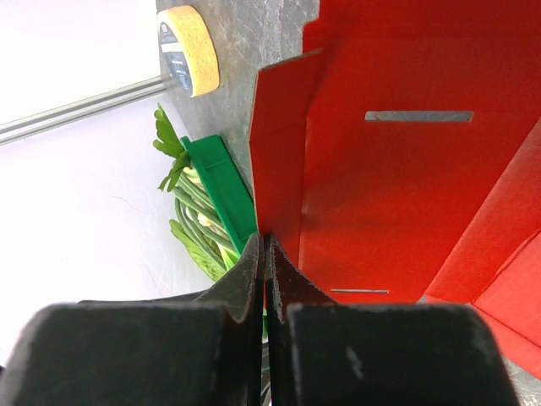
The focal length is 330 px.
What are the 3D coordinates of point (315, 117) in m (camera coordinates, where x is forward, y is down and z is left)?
(0.138, -0.036, -0.019)

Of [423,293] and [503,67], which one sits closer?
[503,67]

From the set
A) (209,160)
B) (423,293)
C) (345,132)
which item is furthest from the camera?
(209,160)

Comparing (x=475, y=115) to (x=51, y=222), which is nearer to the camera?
(x=475, y=115)

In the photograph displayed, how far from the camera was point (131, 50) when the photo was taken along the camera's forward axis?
0.648 metres

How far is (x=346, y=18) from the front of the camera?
0.115 m

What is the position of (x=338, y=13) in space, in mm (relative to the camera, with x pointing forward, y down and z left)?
(115, -66, -24)

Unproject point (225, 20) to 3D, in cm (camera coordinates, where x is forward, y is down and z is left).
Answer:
(34.9, -19.4, 4.7)

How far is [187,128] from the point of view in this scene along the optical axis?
71.9 centimetres

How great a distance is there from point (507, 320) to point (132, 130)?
2.526 ft

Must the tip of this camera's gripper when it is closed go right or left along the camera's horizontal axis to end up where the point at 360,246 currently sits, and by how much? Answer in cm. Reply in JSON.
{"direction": "right", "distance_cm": 5.2}

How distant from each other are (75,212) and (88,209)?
0.084 ft

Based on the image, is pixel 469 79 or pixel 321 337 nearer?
pixel 321 337

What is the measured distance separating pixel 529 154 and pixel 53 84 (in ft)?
2.490

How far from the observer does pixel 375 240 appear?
177 millimetres

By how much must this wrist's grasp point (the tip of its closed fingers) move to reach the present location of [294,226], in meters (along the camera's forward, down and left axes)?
(0.019, -0.007, -0.015)

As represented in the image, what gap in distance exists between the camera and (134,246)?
721 mm

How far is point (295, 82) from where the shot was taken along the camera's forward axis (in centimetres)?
11.7

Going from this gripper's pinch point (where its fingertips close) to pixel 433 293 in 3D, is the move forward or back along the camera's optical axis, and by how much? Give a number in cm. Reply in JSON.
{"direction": "forward", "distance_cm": 4.9}

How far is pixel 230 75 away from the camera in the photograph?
40.0 centimetres

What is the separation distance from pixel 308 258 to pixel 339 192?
50 mm

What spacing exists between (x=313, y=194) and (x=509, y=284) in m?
0.123

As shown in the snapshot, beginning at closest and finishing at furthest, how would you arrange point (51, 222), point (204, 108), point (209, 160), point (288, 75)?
point (288, 75), point (209, 160), point (204, 108), point (51, 222)

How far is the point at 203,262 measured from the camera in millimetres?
655

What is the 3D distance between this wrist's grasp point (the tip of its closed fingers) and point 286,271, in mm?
48

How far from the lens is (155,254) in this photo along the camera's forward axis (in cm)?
73.0

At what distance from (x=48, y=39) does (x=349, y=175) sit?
0.605m
